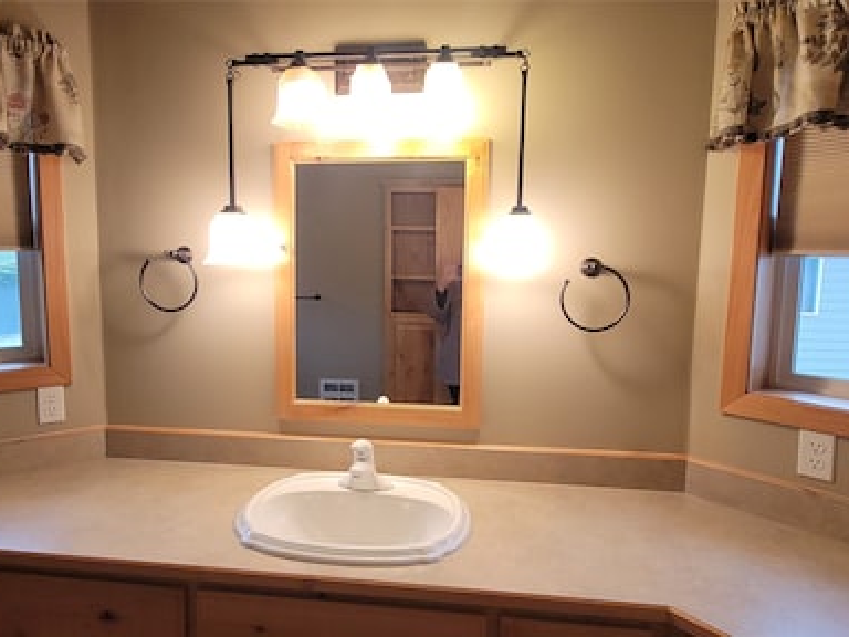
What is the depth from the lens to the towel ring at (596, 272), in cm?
153.9
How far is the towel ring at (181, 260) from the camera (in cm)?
172.7
